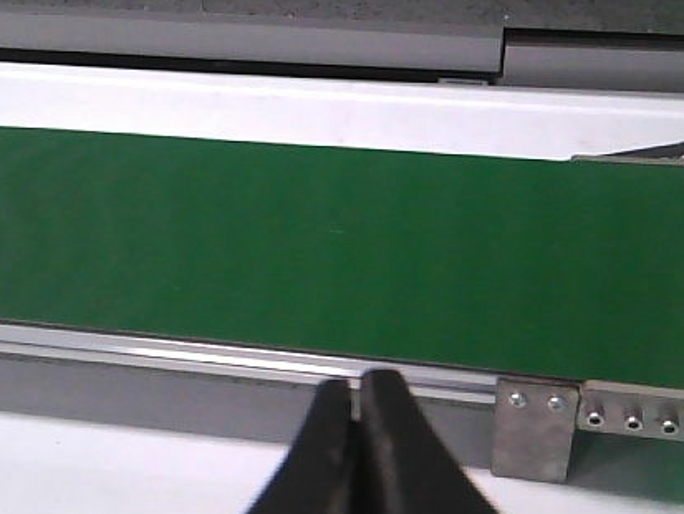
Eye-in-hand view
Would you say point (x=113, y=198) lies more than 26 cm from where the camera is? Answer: yep
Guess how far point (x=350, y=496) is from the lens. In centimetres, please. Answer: 8.4
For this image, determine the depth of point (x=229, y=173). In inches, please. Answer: 17.7
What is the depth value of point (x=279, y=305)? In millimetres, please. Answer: 377
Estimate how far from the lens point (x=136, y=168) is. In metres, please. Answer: 0.458
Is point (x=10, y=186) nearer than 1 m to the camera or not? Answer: yep
